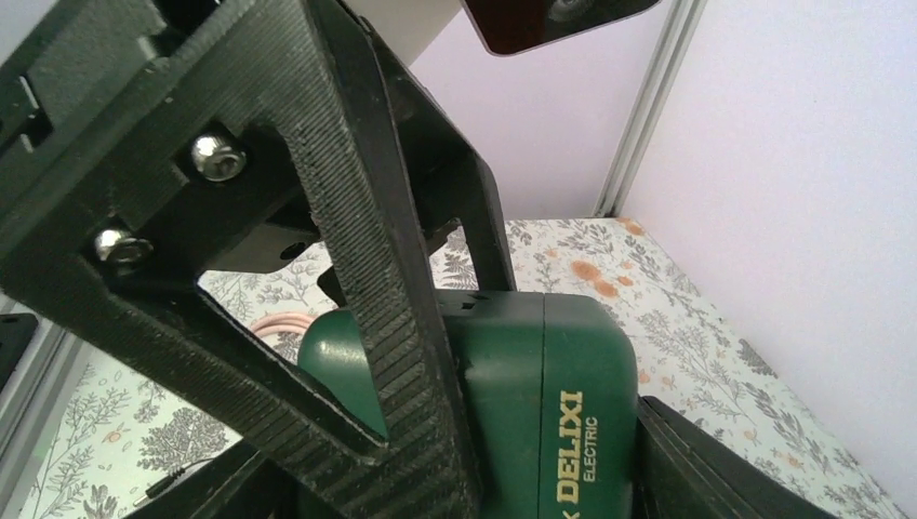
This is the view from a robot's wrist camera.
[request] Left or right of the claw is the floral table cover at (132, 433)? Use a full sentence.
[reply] In the photo, the floral table cover at (132, 433) is found to the left of the gripper.
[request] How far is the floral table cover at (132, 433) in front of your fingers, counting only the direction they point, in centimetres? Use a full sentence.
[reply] In the pointing direction, the distance still to close between the jaws and the floral table cover at (132, 433) is 19.8 centimetres.
